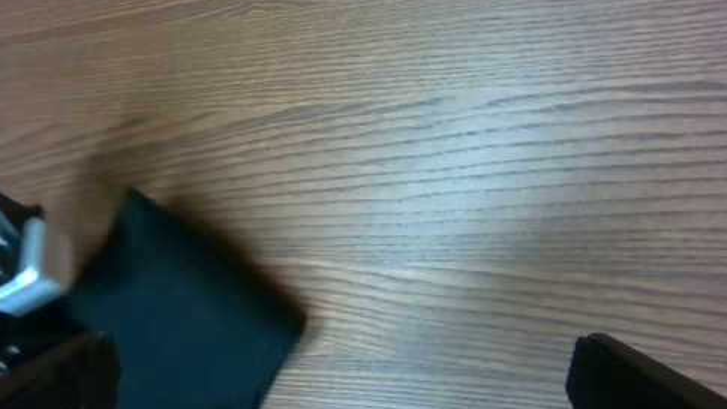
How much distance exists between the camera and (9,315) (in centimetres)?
29.4

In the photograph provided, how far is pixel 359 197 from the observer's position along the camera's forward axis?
0.369 meters

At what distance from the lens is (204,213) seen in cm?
40.9

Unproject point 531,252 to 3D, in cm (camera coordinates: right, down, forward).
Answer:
(11.3, 3.2, 33.6)

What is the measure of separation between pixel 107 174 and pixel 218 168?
0.120 metres

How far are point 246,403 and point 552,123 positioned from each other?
318 mm

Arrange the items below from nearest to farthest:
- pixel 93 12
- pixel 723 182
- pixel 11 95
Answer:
pixel 723 182, pixel 93 12, pixel 11 95

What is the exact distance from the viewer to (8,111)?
47.2 cm

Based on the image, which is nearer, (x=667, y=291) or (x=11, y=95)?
(x=667, y=291)

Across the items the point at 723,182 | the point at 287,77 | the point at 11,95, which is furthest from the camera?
the point at 11,95

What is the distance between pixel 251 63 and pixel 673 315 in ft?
1.146

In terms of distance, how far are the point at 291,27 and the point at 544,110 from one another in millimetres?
202

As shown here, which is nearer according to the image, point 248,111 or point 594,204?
point 594,204

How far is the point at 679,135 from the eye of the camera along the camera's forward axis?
0.308 metres

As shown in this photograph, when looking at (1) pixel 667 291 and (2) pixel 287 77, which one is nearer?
(1) pixel 667 291

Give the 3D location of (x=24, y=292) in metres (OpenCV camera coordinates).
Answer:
(-0.199, 0.052, 0.278)

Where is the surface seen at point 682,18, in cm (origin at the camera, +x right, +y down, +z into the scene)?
(20.0, -11.6, 30.4)

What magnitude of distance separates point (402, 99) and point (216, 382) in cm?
26.7

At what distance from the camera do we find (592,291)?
326mm

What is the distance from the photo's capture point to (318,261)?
38.1 centimetres

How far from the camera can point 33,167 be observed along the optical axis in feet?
1.522

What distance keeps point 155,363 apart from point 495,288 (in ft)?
0.920

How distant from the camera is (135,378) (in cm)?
41.2
